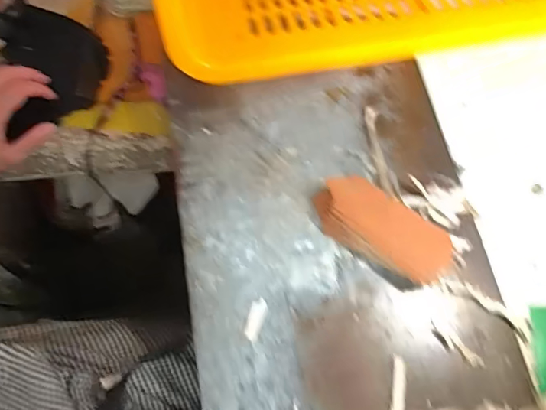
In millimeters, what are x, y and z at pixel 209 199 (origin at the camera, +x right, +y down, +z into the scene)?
(-57, -5, 422)

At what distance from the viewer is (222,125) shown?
44.7 cm

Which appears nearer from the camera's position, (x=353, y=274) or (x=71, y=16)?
(x=353, y=274)

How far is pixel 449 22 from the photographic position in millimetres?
455

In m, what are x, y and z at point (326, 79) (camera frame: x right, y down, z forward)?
(0.052, -0.122, 0.456)

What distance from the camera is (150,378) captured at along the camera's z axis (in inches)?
15.86

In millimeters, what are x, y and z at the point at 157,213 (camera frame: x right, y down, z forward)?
(-247, 19, 1002)

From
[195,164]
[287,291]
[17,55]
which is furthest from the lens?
[17,55]

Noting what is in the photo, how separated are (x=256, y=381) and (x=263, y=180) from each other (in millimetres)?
172

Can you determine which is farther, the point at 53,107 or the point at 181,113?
the point at 53,107

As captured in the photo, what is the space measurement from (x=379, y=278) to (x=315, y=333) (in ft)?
0.23

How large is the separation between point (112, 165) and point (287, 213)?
0.23 meters

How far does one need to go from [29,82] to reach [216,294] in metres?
0.31

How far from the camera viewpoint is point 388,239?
378mm

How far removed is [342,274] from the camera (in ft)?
1.29

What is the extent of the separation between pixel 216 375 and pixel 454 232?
0.23 meters

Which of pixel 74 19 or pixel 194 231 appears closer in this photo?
pixel 194 231

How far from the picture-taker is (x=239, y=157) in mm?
435

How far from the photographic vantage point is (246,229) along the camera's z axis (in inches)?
16.16

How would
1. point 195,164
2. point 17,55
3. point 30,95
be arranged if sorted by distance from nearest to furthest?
1. point 195,164
2. point 30,95
3. point 17,55

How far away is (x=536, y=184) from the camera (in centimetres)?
42.7

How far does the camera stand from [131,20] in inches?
22.38

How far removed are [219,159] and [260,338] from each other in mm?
166
